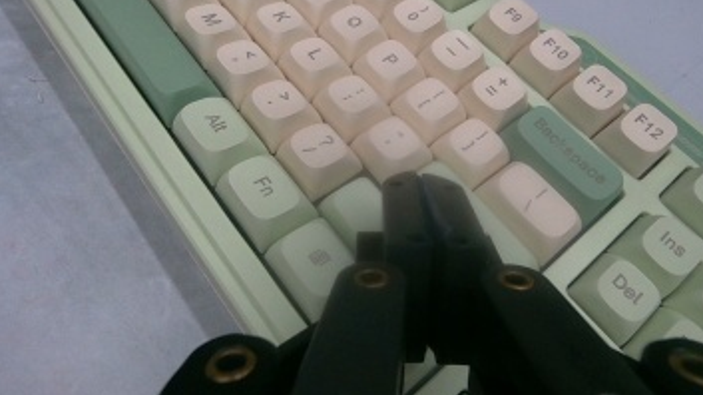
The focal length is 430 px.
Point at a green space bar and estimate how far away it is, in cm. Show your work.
Location: (170, 76)
Edges: (110, 45), (157, 12)
Apparent span = √((157 - 110)² + (45 - 12)²) = 57 px
Real span ≈ 1.7 cm
Distance = focal length · real span / apparent span = 430 · 1.7 / 57 = 12.8 cm
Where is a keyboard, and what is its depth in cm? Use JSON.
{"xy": [289, 80], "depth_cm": 13.2}
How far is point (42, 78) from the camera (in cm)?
14.5
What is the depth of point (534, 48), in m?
0.141
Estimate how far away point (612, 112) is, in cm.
13.4
